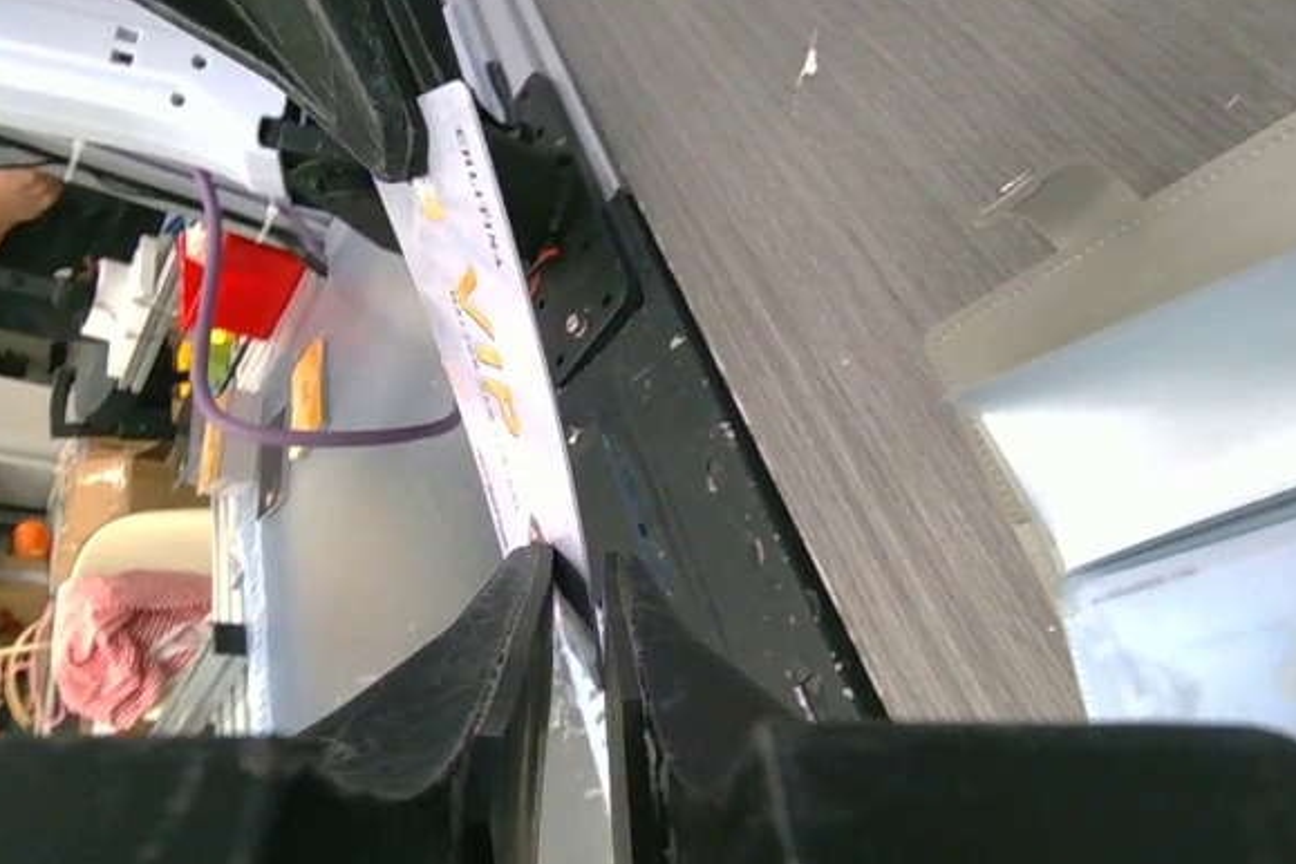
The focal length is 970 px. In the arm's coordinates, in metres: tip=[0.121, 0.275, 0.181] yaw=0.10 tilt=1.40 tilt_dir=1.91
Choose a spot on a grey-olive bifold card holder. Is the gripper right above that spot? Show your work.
Grey-olive bifold card holder: pixel (1238, 397)
Spot straight below the gripper: (1076, 675)
Offset right in the picture ≈ 0.053 m
Offset up in the picture ≈ 0.050 m
Picture right, in the arm's axes = (cos(yaw), sin(yaw)) = (cos(0.10), sin(0.10)) = (0.995, 0.100)
Picture up, in the arm's axes = (-sin(yaw), cos(yaw)) = (-0.100, 0.995)
Move = offset right × picture right + offset up × picture up = 0.053 × (0.995, 0.100) + 0.050 × (-0.100, 0.995) = (0.048, 0.055) m
Goal = tip + move = (0.121, 0.275) + (0.048, 0.055) = (0.169, 0.330) m
Length of the move = √(0.048² + 0.055²) = 0.073 m
Lined up (within 0.02 m)? 0.073 ≥ 0.02, so no
